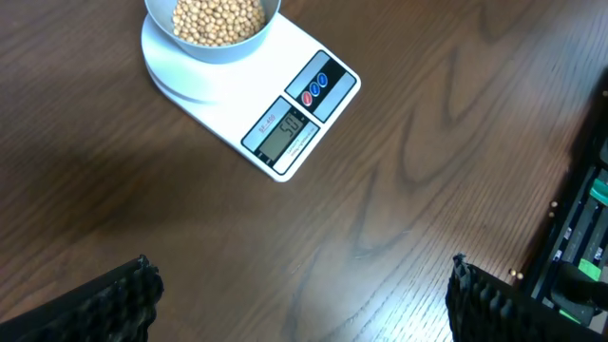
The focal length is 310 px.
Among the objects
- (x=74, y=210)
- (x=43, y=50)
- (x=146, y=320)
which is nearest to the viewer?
(x=146, y=320)

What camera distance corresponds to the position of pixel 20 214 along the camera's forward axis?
29.2cm

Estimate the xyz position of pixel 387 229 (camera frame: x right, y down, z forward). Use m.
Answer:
(0.088, 0.063, 0.334)

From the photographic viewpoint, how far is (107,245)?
0.296 meters

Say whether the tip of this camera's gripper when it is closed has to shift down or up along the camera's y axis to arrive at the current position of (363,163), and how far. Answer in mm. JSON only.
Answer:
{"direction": "up", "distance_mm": 42}

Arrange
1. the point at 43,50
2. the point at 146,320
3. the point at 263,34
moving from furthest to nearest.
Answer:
the point at 43,50 > the point at 263,34 > the point at 146,320

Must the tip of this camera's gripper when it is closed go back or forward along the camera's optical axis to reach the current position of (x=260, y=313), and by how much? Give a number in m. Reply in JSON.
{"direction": "forward", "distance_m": 0.205}

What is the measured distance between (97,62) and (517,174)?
0.501m

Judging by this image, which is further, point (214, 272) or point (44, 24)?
point (44, 24)

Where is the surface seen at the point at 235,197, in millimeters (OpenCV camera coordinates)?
(-74, 27, 321)

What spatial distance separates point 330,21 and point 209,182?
245 mm

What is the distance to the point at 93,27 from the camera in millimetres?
343

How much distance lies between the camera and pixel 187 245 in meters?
0.305

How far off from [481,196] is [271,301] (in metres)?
0.264

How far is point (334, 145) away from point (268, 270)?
151 mm

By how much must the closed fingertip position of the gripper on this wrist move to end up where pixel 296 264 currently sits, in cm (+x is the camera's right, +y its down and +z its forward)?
(-0.9, 6.1, 21.9)

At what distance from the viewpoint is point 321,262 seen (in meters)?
0.318

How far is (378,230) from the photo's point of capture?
0.333 m

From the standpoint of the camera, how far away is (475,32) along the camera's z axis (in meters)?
0.408

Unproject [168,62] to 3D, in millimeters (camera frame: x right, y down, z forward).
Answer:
(-137, -109, 305)

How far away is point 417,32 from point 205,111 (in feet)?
0.934

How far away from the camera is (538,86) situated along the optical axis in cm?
40.2

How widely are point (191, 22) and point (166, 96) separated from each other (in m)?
0.083

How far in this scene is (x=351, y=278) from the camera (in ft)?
1.044

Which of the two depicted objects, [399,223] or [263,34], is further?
[399,223]

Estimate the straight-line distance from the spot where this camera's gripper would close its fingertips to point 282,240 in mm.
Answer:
226

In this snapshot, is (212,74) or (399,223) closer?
(212,74)
